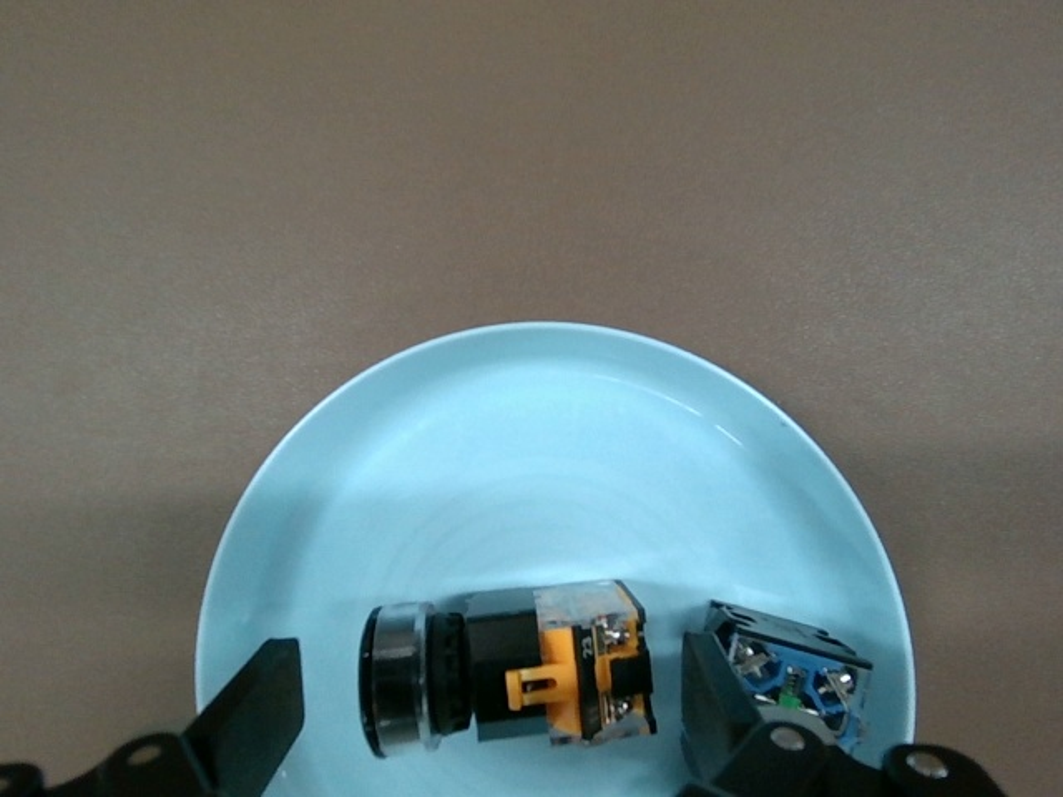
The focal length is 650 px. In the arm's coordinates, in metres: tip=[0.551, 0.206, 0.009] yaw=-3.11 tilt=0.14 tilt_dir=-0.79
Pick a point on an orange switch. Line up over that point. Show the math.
Orange switch: at (515, 668)
Spot straight below the gripper: (496, 649)
Error right in the picture ≈ 0.008 m
Error up in the picture ≈ 0.003 m
Picture right, in the arm's axes = (cos(yaw), sin(yaw)) = (cos(-3.11), sin(-3.11)) = (-1.000, -0.032)
Picture up, in the arm's axes = (-sin(yaw), cos(yaw)) = (0.032, -1.000)
Move = error right × picture right + error up × picture up = 0.008 × (-1.000, -0.032) + 0.003 × (0.032, -1.000) = (-0.008, -0.003) m
Goal = tip + move = (0.551, 0.206) + (-0.008, -0.003) = (0.543, 0.203) m
Length of the move = √((-0.008)² + (-0.003)²) = 0.009 m
Lined up before the move (within 0.02 m)? 0.009 < 0.02, so yes
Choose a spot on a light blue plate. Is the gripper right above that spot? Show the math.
Light blue plate: at (548, 432)
Spot straight below the gripper: (496, 649)
Error right in the picture ≈ 0.013 m
Error up in the picture ≈ 0.056 m
Picture right, in the arm's axes = (cos(yaw), sin(yaw)) = (cos(-3.11), sin(-3.11)) = (-1.000, -0.032)
Picture up, in the arm's axes = (-sin(yaw), cos(yaw)) = (0.032, -1.000)
Move = error right × picture right + error up × picture up = 0.013 × (-1.000, -0.032) + 0.056 × (0.032, -1.000) = (-0.011, -0.056) m
Goal = tip + move = (0.551, 0.206) + (-0.011, -0.056) = (0.540, 0.150) m
Length of the move = √((-0.011)² + (-0.056)²) = 0.057 m
Lined up (within 0.02 m)? 0.057 ≥ 0.02, so no
